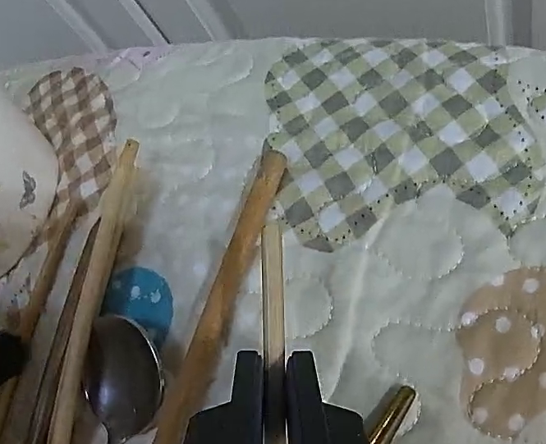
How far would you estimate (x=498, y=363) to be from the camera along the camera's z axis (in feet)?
0.420

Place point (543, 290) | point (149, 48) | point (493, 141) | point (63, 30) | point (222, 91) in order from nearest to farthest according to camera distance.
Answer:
point (543, 290) → point (493, 141) → point (222, 91) → point (149, 48) → point (63, 30)

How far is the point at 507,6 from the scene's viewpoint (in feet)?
1.257

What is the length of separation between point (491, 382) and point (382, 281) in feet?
0.149

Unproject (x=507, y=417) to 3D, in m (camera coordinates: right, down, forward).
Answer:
(0.064, 0.053, 0.120)

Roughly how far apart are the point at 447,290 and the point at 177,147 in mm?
124

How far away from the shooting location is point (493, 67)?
0.167 meters

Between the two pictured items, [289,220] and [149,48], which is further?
[149,48]

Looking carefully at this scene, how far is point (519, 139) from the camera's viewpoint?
0.499ft

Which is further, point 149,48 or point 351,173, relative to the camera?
point 149,48

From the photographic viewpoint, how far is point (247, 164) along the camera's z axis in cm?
19.1

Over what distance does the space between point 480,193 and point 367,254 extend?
0.136ft

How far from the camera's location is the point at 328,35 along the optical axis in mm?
478

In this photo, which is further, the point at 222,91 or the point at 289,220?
the point at 222,91

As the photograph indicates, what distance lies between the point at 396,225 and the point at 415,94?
0.051 m

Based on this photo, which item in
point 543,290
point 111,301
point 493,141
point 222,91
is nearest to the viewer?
point 543,290

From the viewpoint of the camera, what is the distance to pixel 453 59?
0.574 feet

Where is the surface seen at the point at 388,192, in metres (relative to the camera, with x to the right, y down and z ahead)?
(0.038, -0.010, 0.163)

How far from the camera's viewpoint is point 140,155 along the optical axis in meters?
0.216

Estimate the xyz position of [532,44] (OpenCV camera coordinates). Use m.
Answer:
(0.243, -0.168, 0.410)

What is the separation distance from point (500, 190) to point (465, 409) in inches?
2.67

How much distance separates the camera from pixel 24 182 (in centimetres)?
21.0

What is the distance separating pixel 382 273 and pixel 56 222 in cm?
15.1
